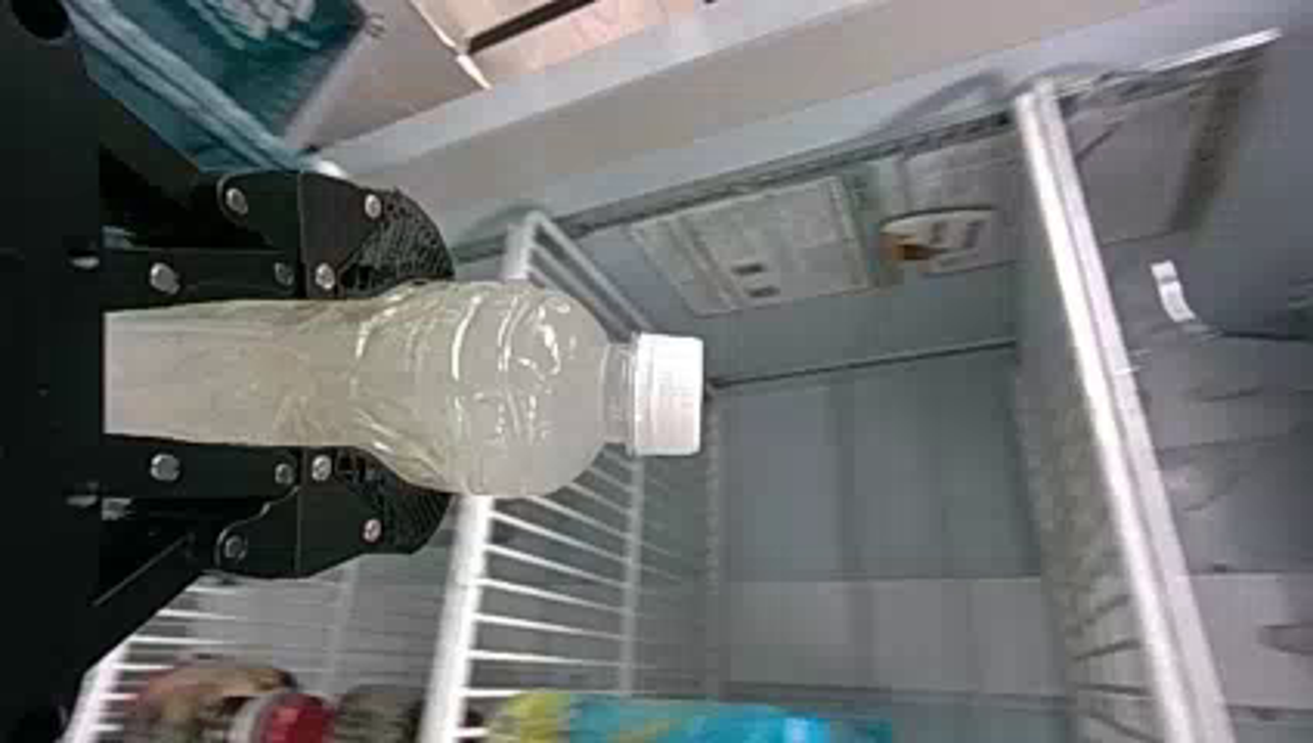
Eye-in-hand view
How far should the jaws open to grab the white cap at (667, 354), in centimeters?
about 1.6cm
